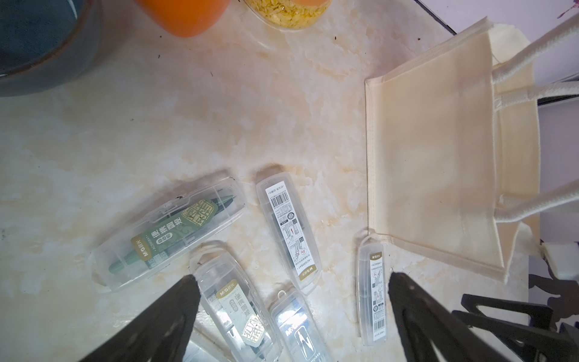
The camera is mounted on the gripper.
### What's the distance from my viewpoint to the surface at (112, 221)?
The depth is 18.1 cm.

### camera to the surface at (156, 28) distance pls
It's 20.4 cm away.

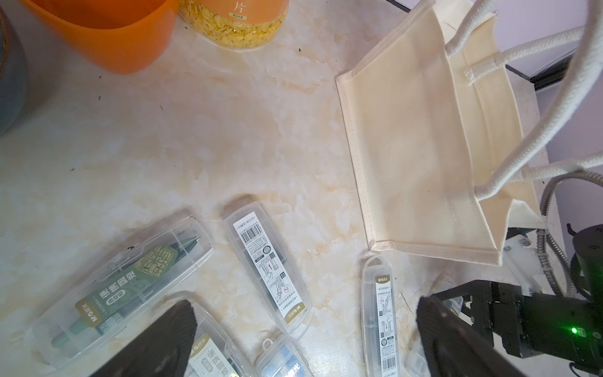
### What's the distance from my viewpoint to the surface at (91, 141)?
The depth is 21.3 cm.

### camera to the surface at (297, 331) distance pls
It's 25.0 cm away.

